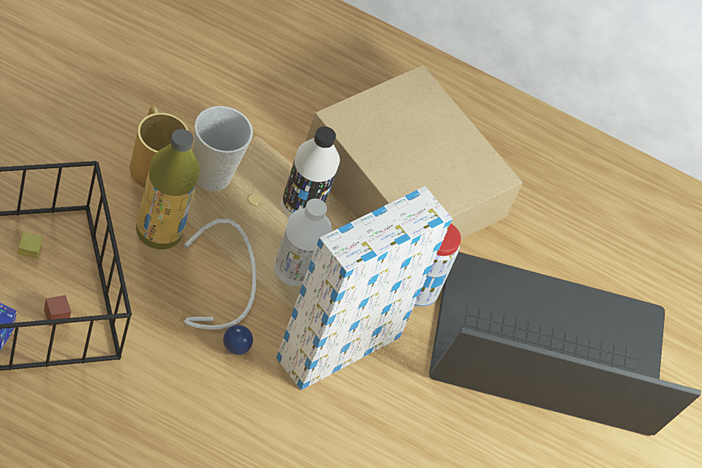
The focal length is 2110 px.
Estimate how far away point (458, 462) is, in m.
2.985
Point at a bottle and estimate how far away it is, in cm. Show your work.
Pixel: (168, 193)
Endpoints: (146, 183), (193, 194)
Apparent size = √((193 - 146)² + (194 - 183)²) = 48 px
Physical size ≈ 6.8 cm
Depth = focal length · physical size / apparent size = 2110 · 6.8 / 48 = 298.9 cm
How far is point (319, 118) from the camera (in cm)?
317.4
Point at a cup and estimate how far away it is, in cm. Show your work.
Pixel: (220, 145)
Endpoints: (219, 190), (225, 107)
Apparent size = √((225 - 219)² + (190 - 107)²) = 83 px
Physical size ≈ 12.7 cm
Depth = focal length · physical size / apparent size = 2110 · 12.7 / 83 = 322.9 cm
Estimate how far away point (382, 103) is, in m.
3.217
